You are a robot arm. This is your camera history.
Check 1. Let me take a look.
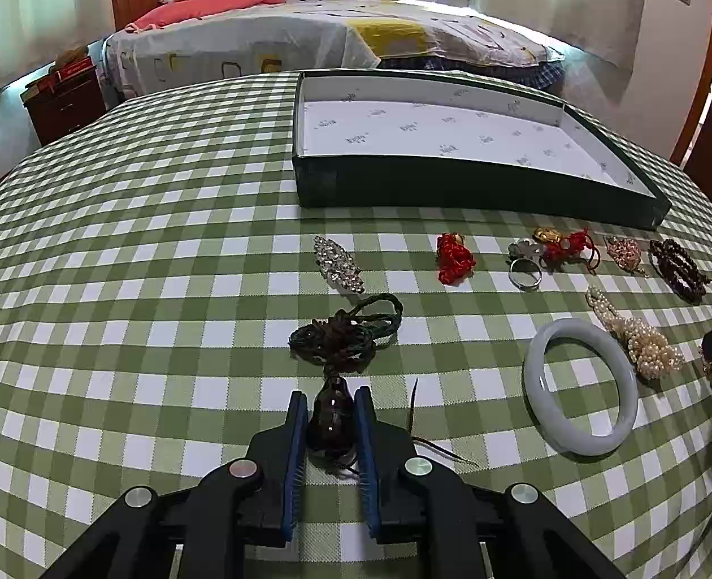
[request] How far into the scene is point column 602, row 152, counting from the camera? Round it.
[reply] About 30 cm from the camera.
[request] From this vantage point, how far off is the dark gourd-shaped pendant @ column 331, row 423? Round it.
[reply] 11 cm or so.
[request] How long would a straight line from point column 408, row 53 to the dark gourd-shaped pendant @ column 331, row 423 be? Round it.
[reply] 75 cm or so.
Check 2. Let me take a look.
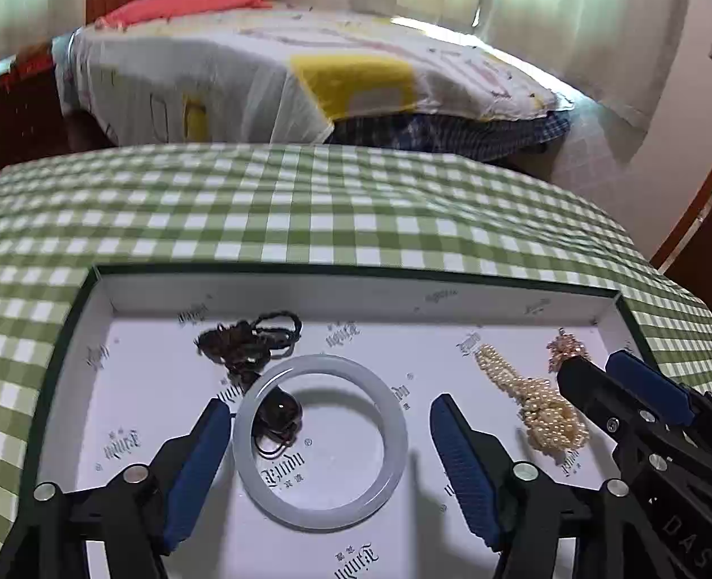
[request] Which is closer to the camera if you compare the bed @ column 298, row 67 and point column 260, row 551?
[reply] Should be point column 260, row 551.
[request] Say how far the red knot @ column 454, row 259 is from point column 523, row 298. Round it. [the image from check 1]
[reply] It's about 4 cm.
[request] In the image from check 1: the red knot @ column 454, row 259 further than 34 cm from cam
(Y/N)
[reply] N
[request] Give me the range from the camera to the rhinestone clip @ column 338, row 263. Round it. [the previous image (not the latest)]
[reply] 17 cm from the camera.
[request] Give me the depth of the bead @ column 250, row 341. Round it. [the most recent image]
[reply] It's about 15 cm away.
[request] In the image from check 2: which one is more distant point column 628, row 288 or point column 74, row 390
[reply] The more distant is point column 628, row 288.
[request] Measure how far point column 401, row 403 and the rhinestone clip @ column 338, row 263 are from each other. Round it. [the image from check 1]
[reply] About 7 cm, straight-line.
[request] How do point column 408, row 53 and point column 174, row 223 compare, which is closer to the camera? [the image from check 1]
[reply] Point column 174, row 223 is closer.
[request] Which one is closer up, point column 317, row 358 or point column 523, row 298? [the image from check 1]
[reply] The nearer one is point column 317, row 358.
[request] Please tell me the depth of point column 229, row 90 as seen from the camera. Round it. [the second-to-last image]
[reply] Maybe 37 cm.
